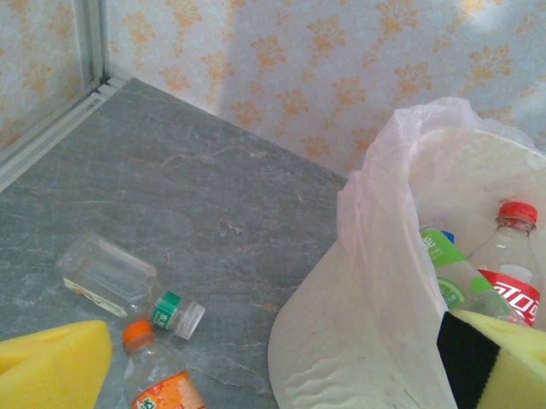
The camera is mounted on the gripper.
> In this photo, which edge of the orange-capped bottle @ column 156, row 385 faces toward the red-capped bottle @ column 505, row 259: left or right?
right
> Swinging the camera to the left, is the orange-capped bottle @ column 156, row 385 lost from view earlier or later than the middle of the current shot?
later
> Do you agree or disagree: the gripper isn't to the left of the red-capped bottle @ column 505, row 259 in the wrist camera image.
disagree
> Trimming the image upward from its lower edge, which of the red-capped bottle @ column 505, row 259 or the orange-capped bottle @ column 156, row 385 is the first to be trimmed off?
the orange-capped bottle
